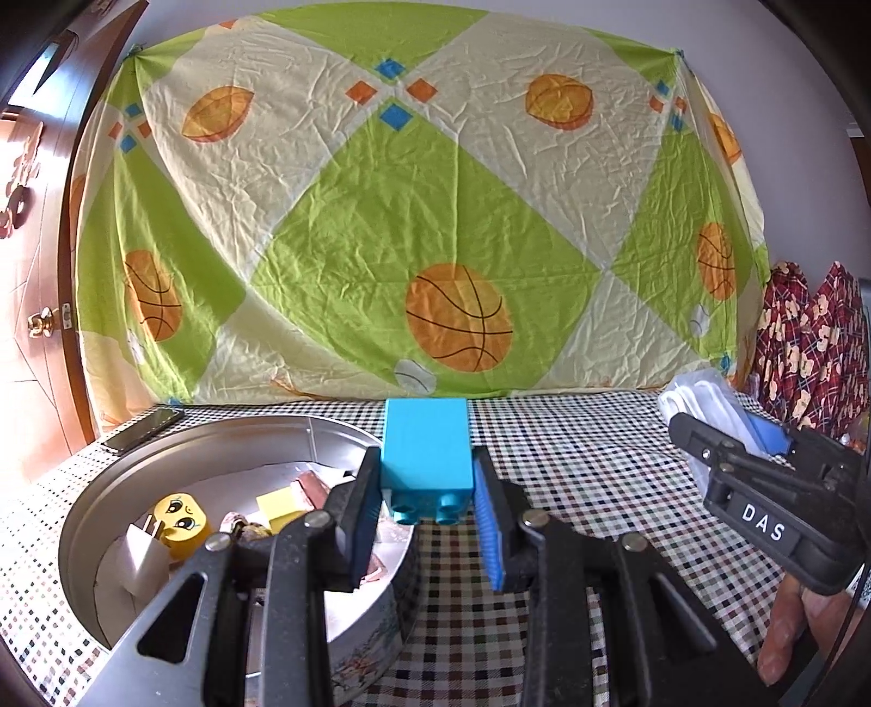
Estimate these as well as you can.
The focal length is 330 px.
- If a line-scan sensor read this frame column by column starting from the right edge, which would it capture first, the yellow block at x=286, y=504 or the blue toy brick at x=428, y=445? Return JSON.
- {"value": "the blue toy brick"}
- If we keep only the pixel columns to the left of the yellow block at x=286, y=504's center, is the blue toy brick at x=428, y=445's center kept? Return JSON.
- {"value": "no"}
